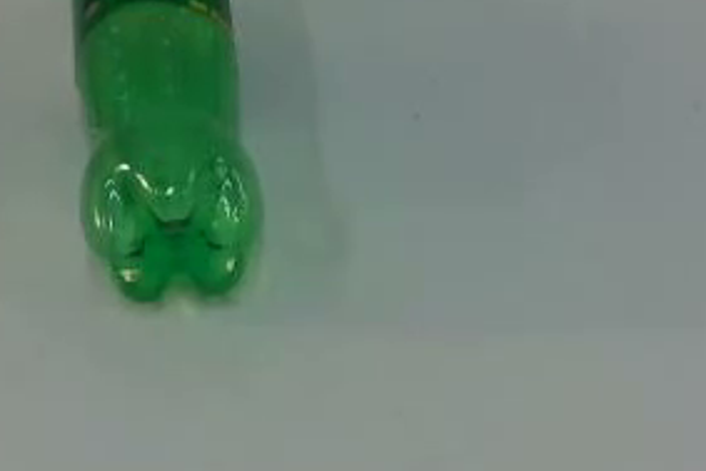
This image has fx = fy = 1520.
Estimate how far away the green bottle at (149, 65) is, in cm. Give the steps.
Actual span ≈ 5.6 cm
Edges: (78, 73), (234, 57)
Span in the image = √((234 − 78)² + (73 − 57)²) = 157 px
Distance = focal length × actual span / span in the image = 1520 × 5.6 / 157 = 54.2 cm
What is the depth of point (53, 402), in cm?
49.9
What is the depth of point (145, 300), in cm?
52.2
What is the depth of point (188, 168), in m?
0.502
